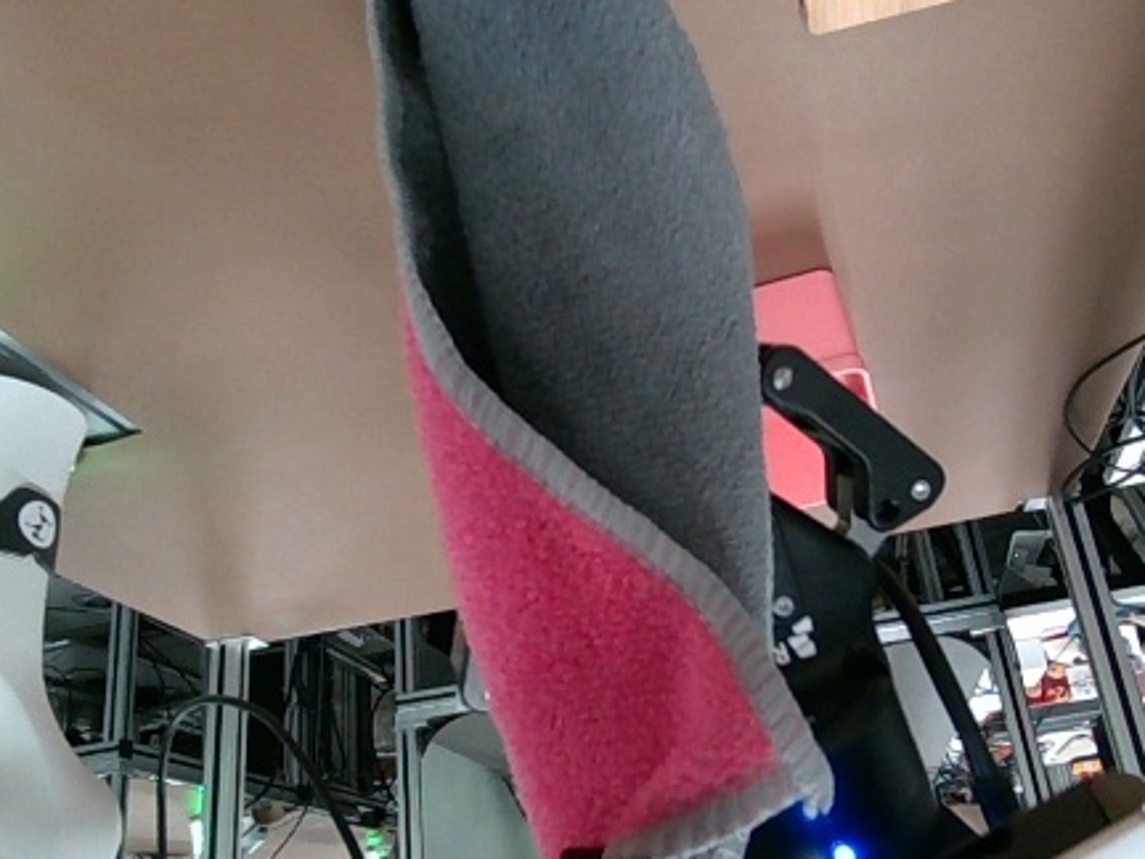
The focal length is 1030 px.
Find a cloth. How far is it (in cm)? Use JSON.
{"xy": [563, 178], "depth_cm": 17.7}
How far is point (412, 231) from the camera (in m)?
0.184
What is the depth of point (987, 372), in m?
0.991
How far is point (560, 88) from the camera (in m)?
0.176
